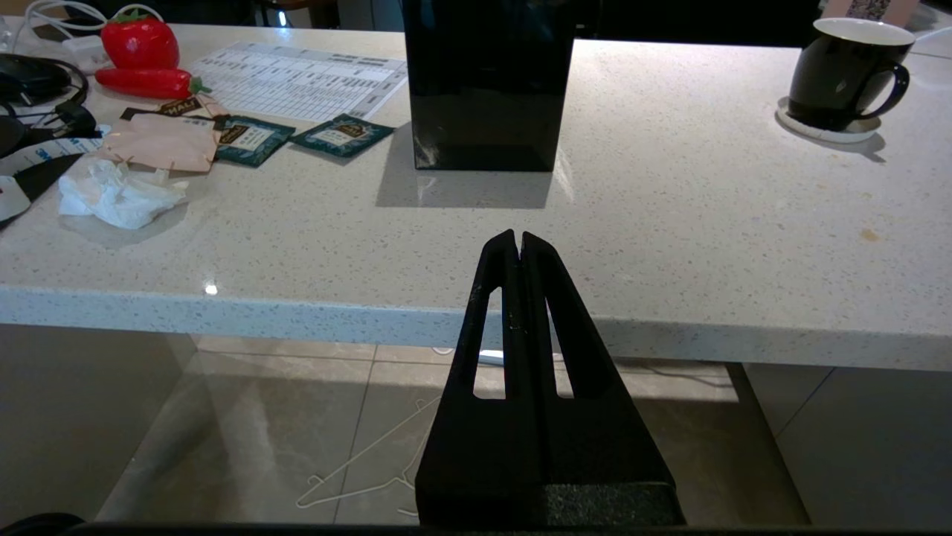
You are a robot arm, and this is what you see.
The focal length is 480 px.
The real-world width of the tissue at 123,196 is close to 4.8 centimetres.
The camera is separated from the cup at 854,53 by 47.2 centimetres.
